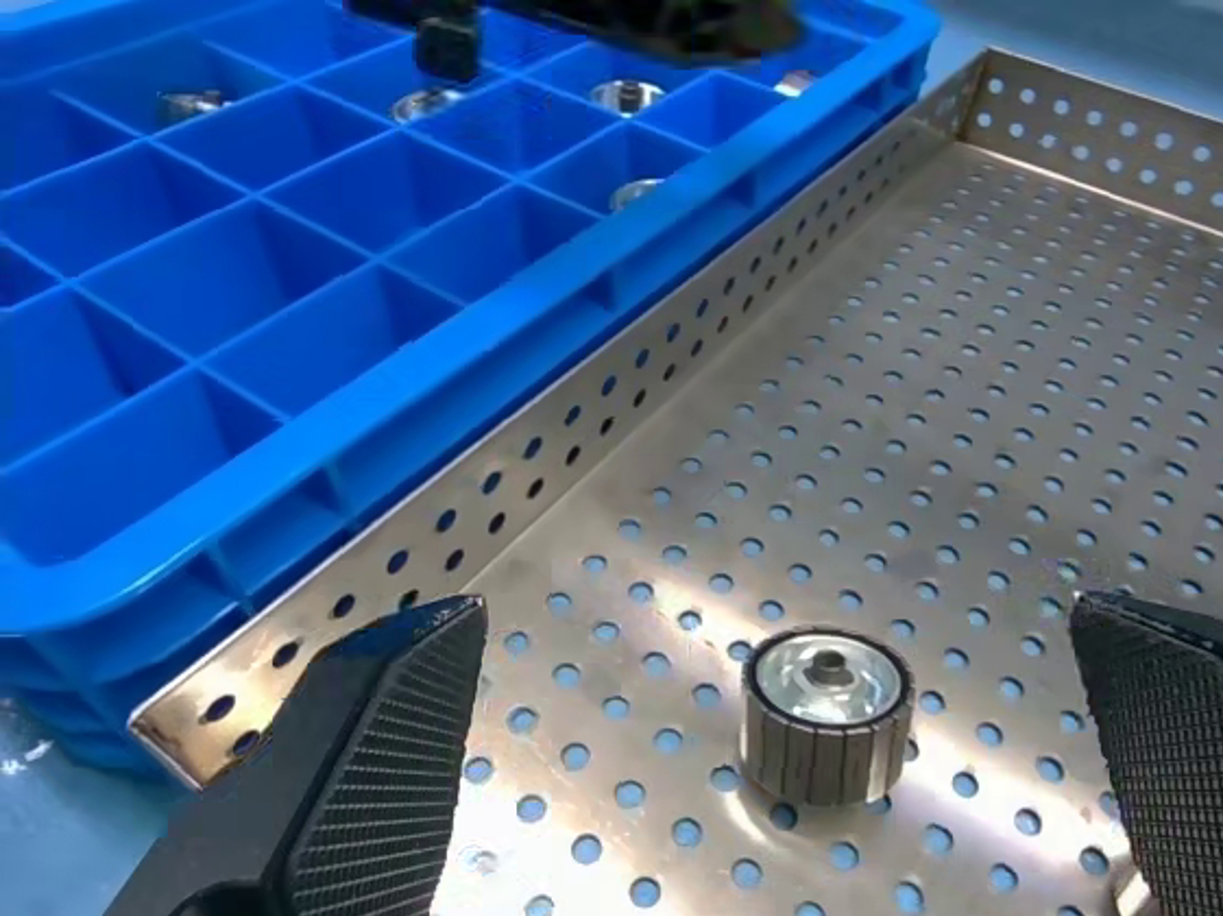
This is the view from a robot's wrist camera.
A gripper closing on the ribbed silver roller seen at <829, 707> needs an opening of about 3.5 centimeters.
